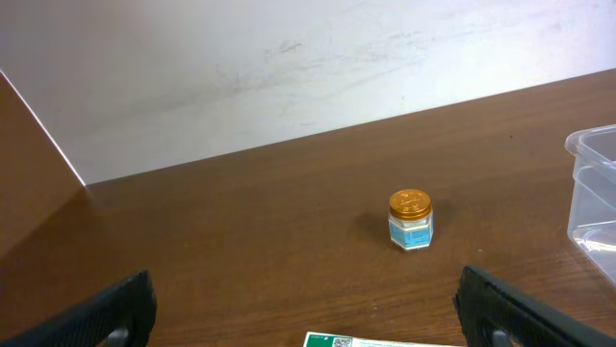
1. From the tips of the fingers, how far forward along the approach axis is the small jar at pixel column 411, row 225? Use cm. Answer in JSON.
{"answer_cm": 17.7}
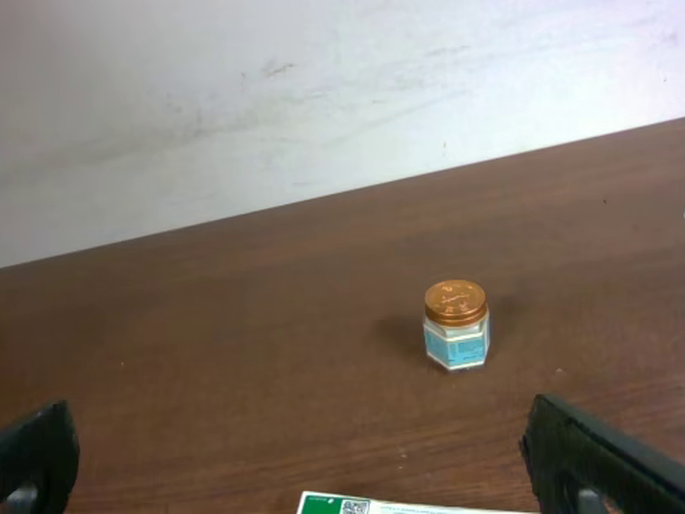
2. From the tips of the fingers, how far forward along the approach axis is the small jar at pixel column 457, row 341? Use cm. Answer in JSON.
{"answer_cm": 17.7}
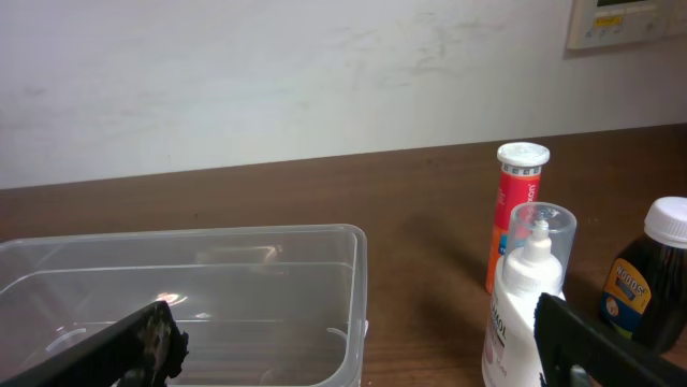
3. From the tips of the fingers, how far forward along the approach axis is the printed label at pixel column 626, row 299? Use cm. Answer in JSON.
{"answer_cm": 12.2}
